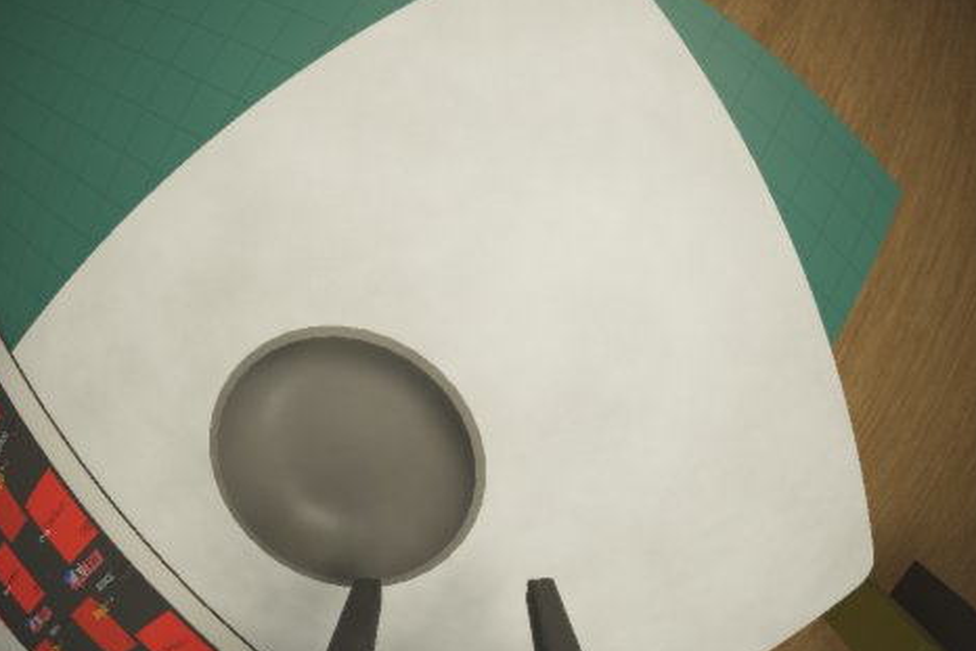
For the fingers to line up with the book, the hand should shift 172 mm left.
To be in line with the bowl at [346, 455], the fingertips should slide 36 mm left.
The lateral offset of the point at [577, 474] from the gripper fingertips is 42 mm right.
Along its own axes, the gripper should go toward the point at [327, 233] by 40 mm left and 88 mm up.
